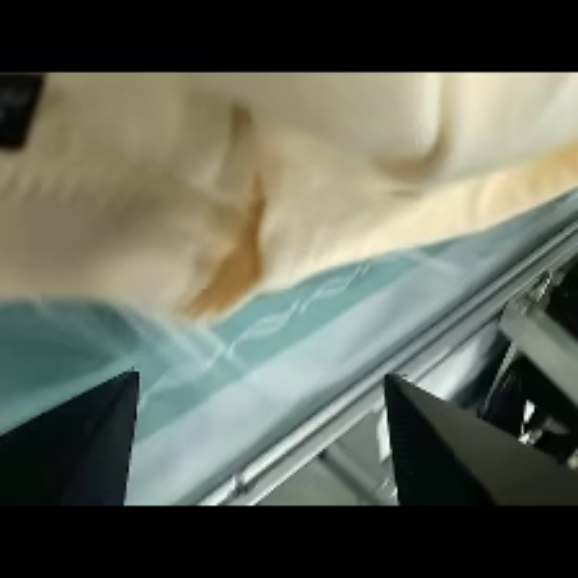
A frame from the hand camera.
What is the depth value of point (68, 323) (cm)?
Roughly 15 cm.
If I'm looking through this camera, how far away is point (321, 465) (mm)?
Roughly 269 mm.
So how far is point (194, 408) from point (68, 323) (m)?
Roughly 0.07 m.
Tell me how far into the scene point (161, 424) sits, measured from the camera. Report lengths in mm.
Roughly 201 mm.
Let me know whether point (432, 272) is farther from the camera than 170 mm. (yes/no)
Yes.
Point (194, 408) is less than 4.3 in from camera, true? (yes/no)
No.
